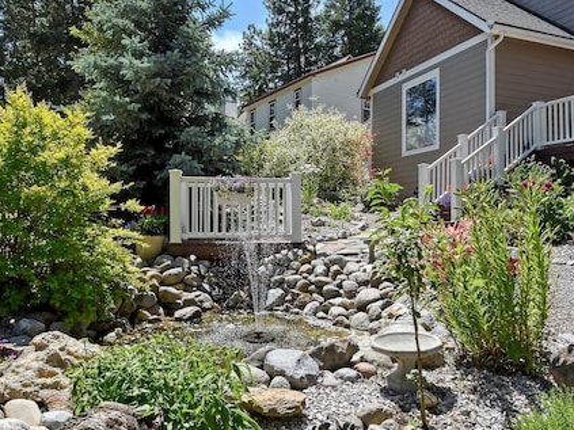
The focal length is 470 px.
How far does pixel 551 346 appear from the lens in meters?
3.34

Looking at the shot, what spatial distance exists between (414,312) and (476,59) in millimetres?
8164

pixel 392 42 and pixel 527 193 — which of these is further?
pixel 392 42

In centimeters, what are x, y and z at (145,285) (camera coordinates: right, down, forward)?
(-180, 90, 599)

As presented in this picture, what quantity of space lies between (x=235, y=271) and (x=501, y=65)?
647 centimetres

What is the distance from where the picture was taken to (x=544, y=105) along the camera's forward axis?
8326 millimetres

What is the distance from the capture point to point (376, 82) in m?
12.7

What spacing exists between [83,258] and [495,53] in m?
8.12

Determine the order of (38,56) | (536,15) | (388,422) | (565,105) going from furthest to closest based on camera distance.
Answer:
(38,56) → (536,15) → (565,105) → (388,422)

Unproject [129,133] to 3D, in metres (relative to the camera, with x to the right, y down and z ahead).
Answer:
(-3.07, -1.59, 9.12)

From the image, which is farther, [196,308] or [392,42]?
[392,42]

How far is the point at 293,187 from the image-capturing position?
7.11 metres

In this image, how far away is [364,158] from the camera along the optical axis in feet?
41.6

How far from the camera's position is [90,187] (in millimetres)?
4932

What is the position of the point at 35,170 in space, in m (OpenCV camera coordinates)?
(-2.44, -0.44, 4.56)

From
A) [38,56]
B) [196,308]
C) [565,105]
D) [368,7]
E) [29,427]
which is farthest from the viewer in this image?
[368,7]

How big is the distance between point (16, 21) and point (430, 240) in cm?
2357

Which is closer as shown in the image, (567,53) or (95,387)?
(95,387)

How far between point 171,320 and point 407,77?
28.1 ft

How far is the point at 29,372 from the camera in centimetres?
270

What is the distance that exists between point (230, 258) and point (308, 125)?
7.25 metres

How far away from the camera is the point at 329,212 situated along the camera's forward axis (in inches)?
413

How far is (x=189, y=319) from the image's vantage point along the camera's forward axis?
5.86 meters
